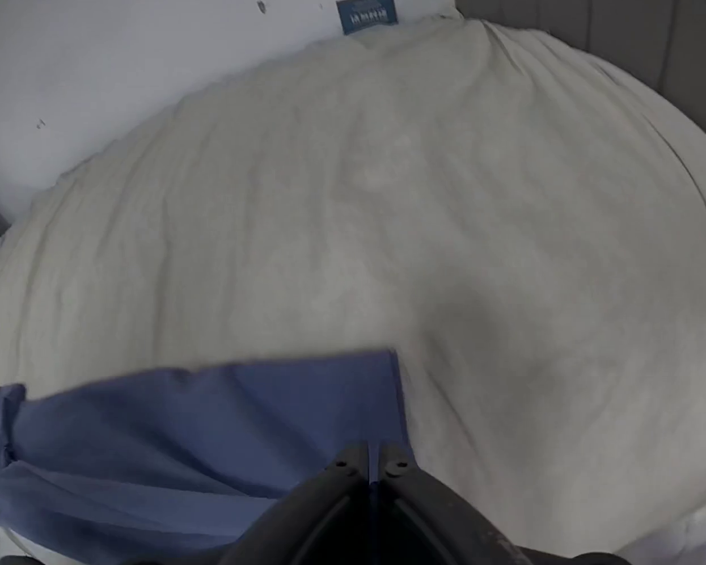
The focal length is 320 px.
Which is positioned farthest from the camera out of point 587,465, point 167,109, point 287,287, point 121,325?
point 167,109

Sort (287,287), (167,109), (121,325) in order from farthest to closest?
(167,109) → (121,325) → (287,287)

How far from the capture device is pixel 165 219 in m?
0.349

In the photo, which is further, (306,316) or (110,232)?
(110,232)

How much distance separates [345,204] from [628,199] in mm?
249

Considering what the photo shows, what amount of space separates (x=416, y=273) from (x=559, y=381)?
4.62 inches

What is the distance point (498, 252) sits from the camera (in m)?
0.211

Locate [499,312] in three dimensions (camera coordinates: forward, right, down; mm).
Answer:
(187, 92, 18)

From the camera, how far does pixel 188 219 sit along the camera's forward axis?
0.332 m

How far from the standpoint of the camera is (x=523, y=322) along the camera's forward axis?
179mm

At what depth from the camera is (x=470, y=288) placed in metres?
0.202

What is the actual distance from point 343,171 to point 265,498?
0.279 metres

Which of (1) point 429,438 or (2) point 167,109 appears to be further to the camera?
(2) point 167,109

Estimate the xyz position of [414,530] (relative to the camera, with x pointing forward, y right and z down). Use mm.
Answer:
(60, 13, 58)

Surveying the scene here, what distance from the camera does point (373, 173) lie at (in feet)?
0.949

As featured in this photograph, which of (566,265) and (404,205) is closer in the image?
(566,265)

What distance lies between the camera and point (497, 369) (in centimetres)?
16.9

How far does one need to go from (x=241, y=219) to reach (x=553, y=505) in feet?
1.097

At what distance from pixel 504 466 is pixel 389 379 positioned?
8.3 centimetres

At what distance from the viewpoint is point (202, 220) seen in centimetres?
32.3

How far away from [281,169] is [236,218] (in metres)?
0.074

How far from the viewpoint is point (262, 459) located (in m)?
0.169

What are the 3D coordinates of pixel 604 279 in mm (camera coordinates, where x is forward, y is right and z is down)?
(176, 171, -5)
